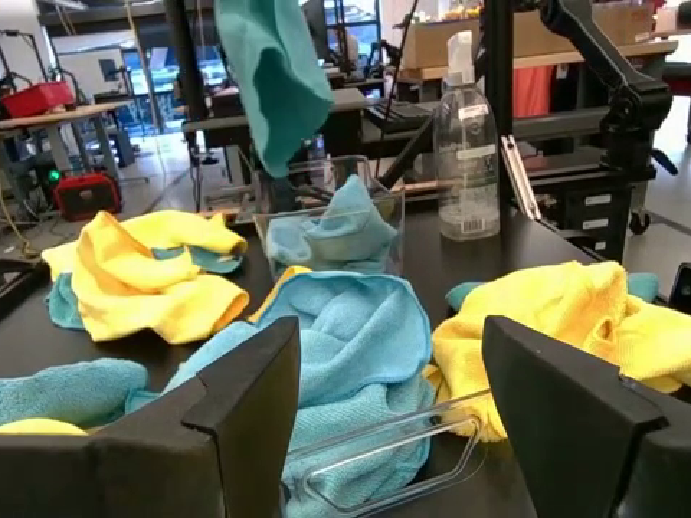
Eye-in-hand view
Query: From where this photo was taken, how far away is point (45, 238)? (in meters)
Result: Roughly 3.691 meters.
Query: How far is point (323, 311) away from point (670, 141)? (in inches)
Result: Roughly 182.1 inches in a straight line.
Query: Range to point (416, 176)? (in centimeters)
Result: Looks like 87.5 centimeters.
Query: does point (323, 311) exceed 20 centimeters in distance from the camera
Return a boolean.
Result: True
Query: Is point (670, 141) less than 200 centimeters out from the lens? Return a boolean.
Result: False
